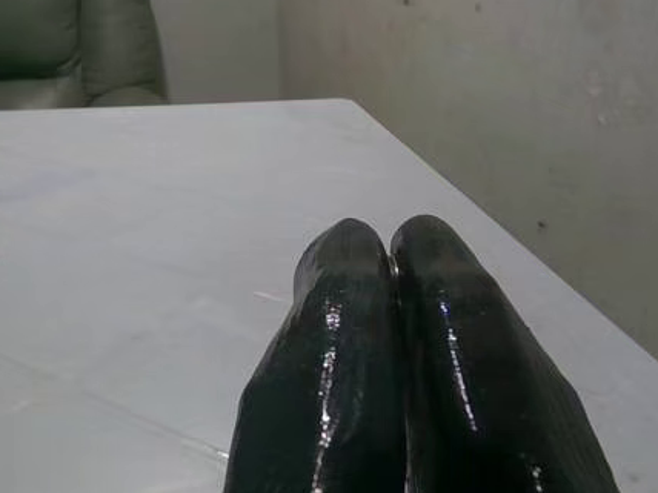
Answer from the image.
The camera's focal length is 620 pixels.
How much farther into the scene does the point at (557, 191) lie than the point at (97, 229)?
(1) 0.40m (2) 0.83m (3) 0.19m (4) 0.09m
3
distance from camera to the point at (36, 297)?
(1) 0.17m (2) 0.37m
2
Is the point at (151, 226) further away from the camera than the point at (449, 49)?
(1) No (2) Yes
1
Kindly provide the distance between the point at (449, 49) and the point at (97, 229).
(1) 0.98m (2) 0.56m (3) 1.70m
2
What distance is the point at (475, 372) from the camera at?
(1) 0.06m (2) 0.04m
1
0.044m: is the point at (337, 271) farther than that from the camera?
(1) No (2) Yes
2
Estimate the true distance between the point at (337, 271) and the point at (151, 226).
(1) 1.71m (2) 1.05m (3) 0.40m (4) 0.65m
3
